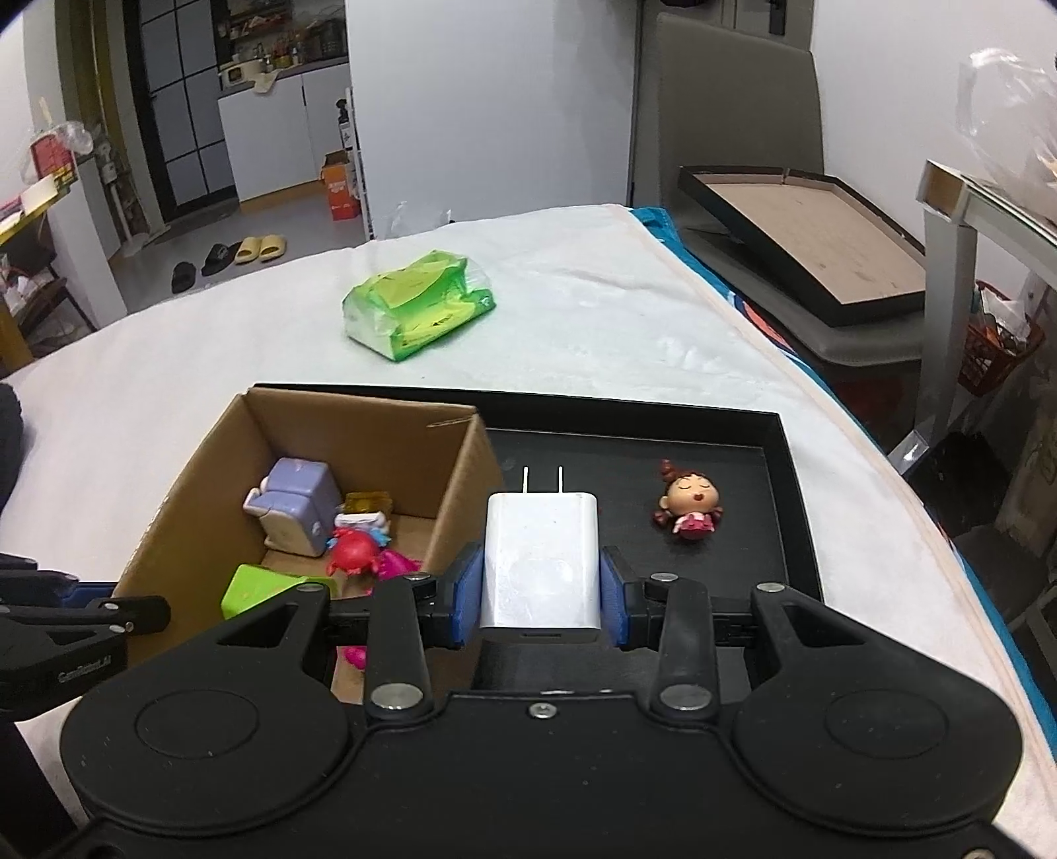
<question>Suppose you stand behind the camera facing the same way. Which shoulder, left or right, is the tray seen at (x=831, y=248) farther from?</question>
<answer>left</answer>
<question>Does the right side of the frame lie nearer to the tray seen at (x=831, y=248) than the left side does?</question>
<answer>yes</answer>
